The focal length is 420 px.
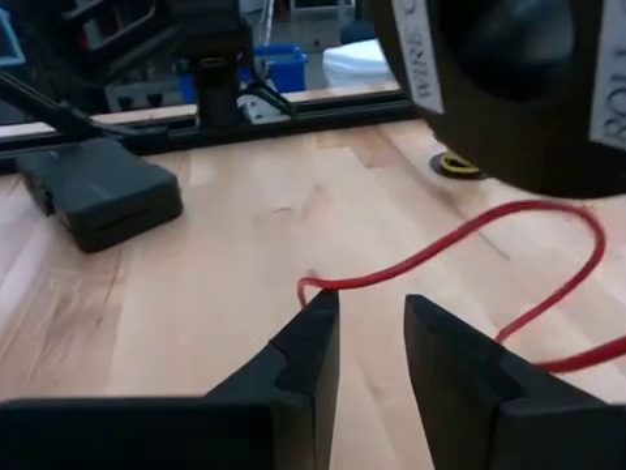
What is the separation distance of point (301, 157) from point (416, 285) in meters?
0.23

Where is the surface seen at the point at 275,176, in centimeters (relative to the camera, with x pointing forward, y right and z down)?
(43.3, -3.7, -5.9)

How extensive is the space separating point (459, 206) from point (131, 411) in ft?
1.19

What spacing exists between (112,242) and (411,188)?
0.865 feet

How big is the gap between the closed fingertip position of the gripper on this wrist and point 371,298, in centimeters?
17.1

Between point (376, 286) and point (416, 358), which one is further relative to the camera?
point (376, 286)

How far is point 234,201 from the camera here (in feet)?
1.30

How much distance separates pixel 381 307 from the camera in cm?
26.9

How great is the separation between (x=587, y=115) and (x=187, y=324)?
0.25m

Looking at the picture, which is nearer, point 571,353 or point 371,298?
point 571,353

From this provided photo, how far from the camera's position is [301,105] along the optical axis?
22.02 inches

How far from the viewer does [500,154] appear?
3.33 inches

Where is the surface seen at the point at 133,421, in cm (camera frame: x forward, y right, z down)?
(3.6, -1.5, 1.5)

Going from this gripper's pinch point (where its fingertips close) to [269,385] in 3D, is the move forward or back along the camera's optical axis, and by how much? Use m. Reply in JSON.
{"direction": "back", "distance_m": 0.047}

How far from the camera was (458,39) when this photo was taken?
0.08m

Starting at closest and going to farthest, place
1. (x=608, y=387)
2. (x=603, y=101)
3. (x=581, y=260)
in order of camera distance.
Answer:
(x=603, y=101) < (x=608, y=387) < (x=581, y=260)

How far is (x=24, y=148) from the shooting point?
50.7cm

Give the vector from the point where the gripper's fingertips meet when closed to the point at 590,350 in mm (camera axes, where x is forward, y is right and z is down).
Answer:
(119, 139, 46)

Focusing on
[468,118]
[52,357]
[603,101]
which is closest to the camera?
[603,101]

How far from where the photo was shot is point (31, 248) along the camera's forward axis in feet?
1.16

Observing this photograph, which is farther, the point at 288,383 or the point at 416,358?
the point at 416,358

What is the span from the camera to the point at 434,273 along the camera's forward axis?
292mm

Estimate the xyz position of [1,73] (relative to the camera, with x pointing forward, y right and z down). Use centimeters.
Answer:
(43.3, -30.8, -16.0)

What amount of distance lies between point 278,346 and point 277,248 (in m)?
0.26

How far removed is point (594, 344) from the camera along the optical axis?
23.1 centimetres

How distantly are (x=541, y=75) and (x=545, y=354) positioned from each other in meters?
0.21

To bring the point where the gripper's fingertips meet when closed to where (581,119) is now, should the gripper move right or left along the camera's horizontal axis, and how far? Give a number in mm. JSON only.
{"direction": "right", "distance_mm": 26}
